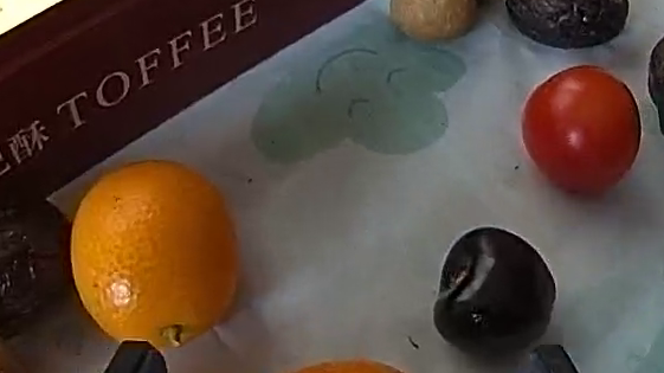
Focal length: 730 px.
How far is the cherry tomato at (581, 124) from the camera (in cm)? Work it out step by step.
Physical size ≈ 3.1 cm
Edge pixels: (581, 66), (581, 193)
Apparent size = 193 - 66 = 127 px
Depth = focal length × physical size / apparent size = 730 × 3.1 / 127 = 17.8 cm
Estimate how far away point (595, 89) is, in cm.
17.0
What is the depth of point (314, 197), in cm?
17.8
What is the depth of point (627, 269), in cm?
16.8
